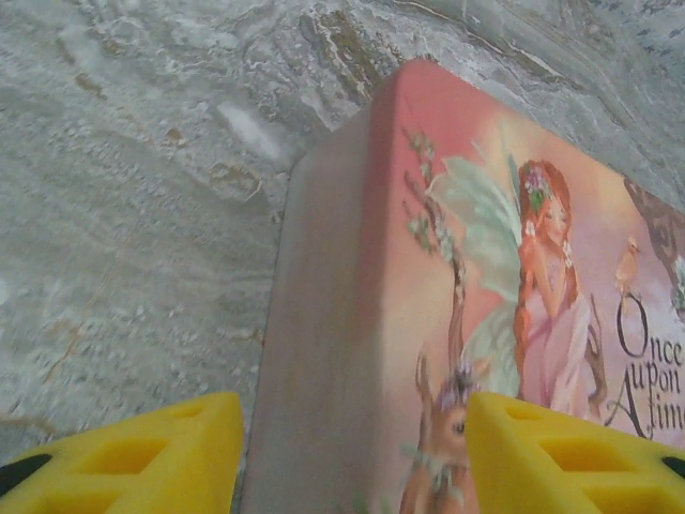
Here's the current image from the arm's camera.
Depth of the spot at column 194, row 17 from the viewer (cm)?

18.5

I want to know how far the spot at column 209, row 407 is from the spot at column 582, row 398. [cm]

13.0

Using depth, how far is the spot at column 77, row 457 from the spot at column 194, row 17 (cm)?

18.5

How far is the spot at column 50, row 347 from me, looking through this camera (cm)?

13.9

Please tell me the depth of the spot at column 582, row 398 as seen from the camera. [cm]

14.6

